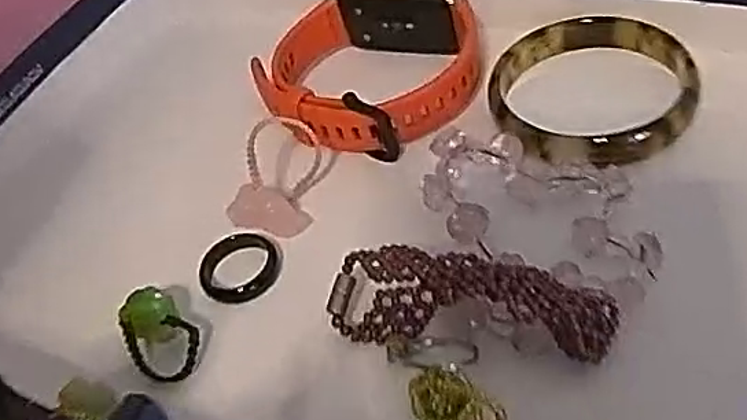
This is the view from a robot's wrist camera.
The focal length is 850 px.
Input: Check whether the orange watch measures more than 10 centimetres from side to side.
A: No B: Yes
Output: A
